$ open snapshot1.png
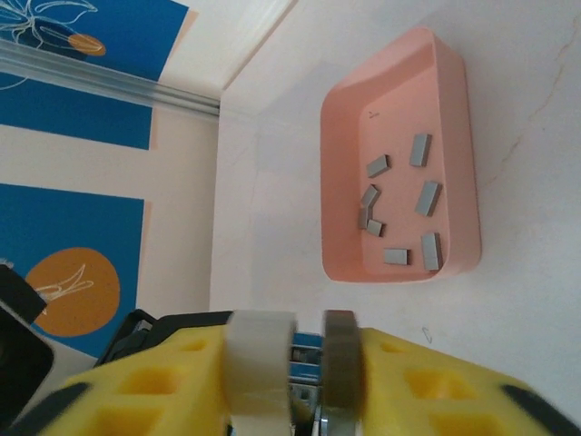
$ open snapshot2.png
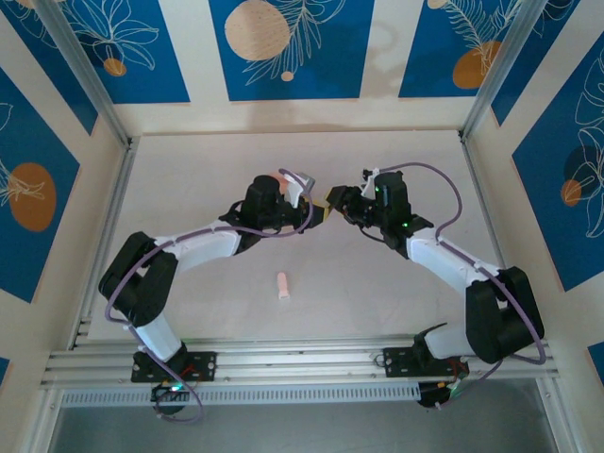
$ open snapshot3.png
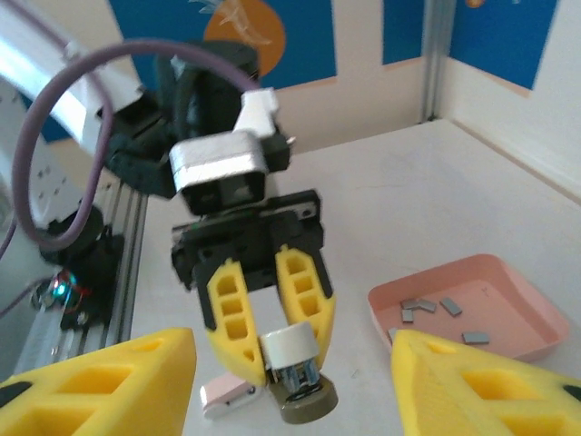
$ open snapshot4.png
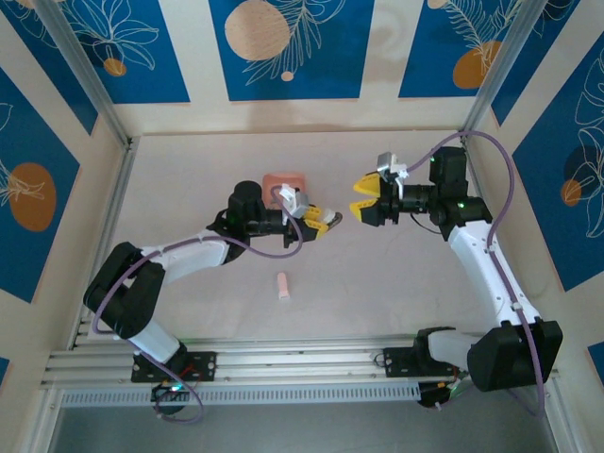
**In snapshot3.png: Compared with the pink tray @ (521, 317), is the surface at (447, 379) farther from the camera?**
No

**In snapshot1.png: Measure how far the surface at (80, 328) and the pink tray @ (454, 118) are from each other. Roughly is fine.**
70 cm

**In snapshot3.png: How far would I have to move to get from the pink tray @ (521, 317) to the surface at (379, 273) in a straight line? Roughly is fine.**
18 cm

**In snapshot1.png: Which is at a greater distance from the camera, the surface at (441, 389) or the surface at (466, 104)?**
The surface at (466, 104)

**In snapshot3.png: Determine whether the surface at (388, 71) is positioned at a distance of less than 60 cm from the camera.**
No

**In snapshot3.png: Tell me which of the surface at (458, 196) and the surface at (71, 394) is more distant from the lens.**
The surface at (458, 196)

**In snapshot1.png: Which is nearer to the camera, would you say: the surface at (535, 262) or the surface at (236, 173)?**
The surface at (535, 262)

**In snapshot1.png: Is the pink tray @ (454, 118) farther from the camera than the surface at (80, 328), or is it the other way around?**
The surface at (80, 328)

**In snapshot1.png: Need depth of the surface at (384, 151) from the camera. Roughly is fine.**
33 cm

